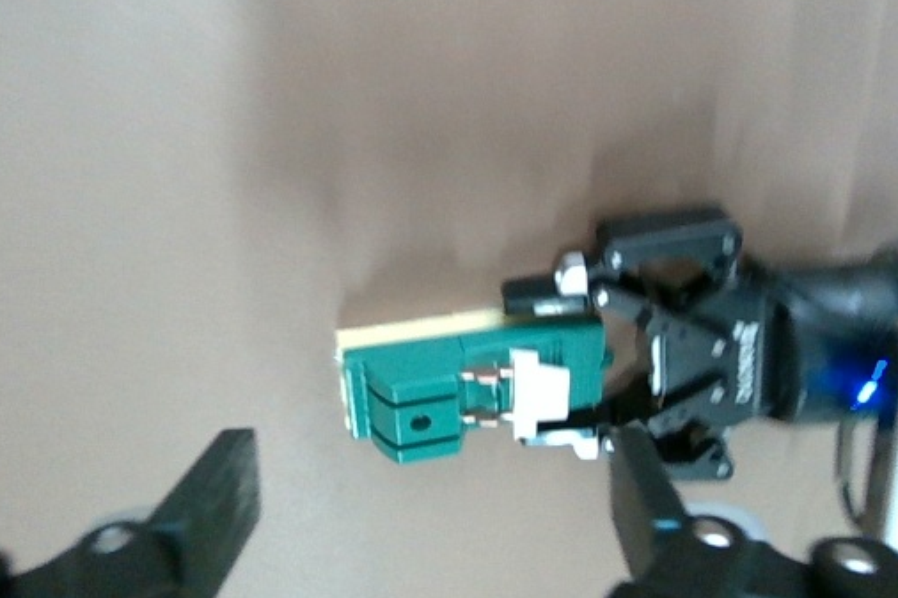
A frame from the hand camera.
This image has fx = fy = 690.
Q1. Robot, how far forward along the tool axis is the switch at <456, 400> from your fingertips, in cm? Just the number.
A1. 11.9

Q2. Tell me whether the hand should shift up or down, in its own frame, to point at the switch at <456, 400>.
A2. down

